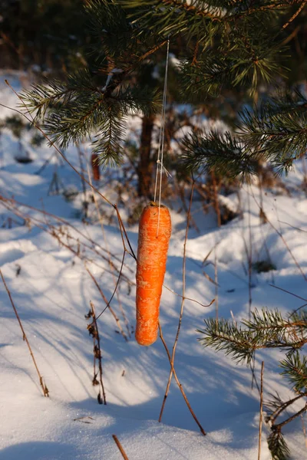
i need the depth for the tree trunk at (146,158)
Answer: 171.4 cm
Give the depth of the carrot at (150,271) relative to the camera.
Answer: 78.2 cm
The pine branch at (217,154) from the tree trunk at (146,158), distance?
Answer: 88.9 cm
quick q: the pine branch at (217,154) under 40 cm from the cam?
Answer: Nope
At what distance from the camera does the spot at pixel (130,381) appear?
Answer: 96.1 cm
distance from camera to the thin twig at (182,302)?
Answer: 84.6 cm
